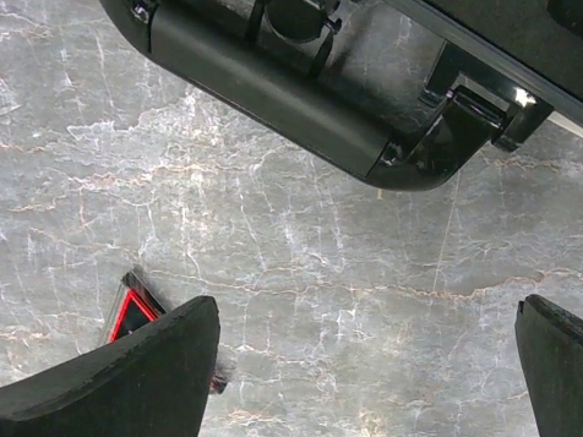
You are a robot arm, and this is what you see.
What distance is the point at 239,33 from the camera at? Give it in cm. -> I'd estimate 20.3 cm.
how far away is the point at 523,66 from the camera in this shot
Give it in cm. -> 13.7 cm.
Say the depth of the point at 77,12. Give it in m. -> That's 0.216 m.
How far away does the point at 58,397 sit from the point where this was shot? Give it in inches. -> It's 3.3 in away.
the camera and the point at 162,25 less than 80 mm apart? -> No.
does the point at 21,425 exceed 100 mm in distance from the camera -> No.
